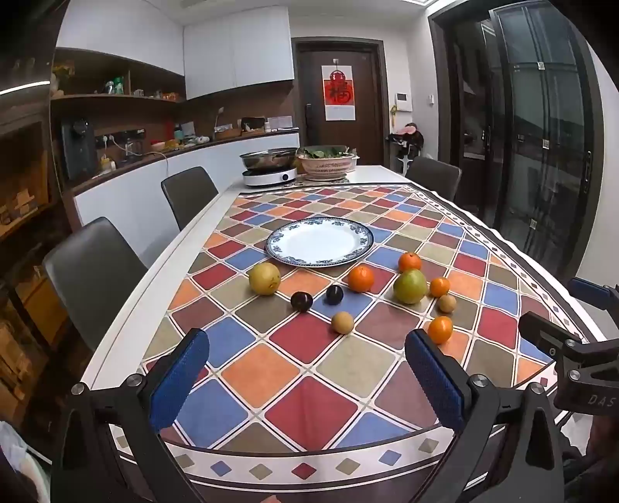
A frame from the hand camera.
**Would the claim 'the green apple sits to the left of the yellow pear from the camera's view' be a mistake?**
Yes.

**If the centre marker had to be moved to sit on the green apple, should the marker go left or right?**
Right.

